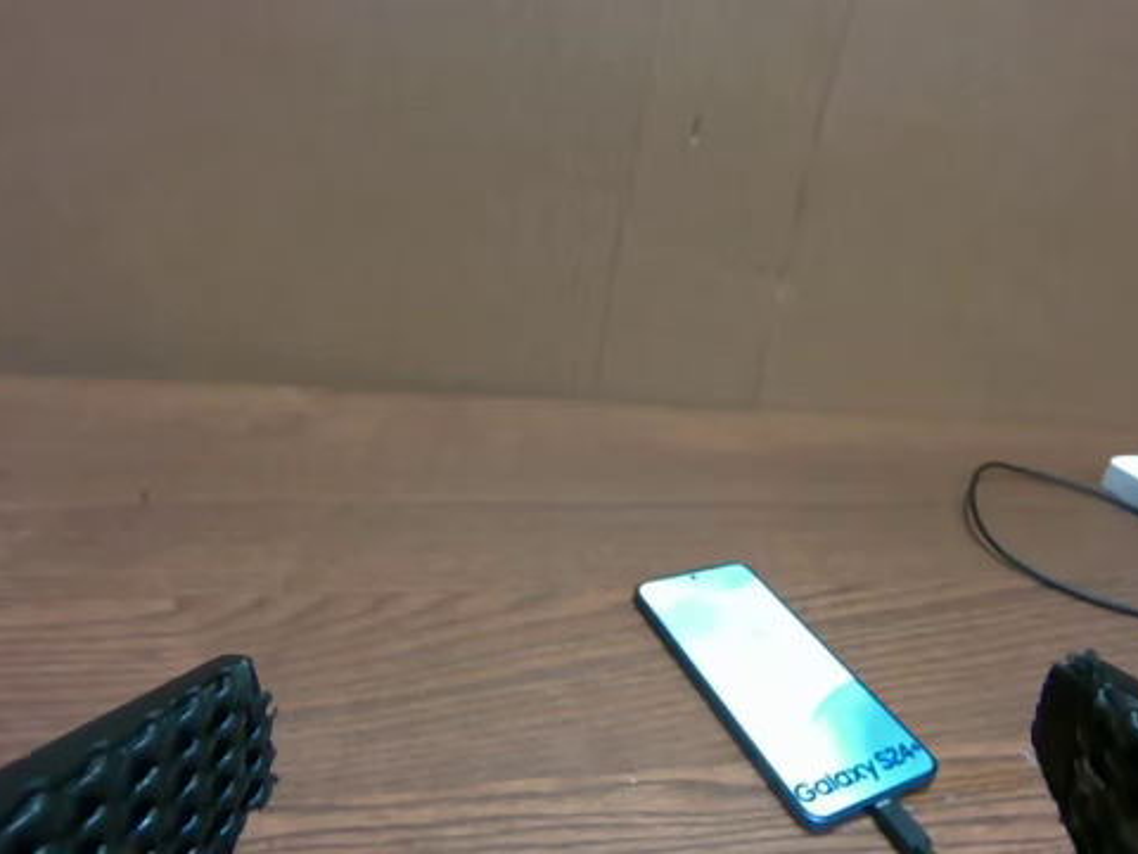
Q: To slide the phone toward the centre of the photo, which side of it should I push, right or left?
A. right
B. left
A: A
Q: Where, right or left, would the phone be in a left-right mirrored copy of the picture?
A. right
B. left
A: B
